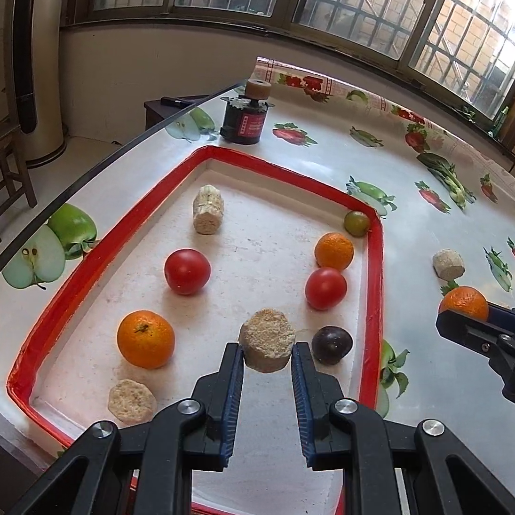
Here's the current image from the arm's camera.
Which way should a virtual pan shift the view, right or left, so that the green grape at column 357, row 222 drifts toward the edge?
Left
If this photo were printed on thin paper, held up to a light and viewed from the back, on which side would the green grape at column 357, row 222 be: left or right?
Left
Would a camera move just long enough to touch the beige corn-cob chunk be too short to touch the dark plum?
Yes
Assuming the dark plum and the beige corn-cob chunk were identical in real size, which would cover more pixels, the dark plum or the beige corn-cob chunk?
The beige corn-cob chunk
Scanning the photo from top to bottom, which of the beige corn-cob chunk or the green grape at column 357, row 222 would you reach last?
The beige corn-cob chunk
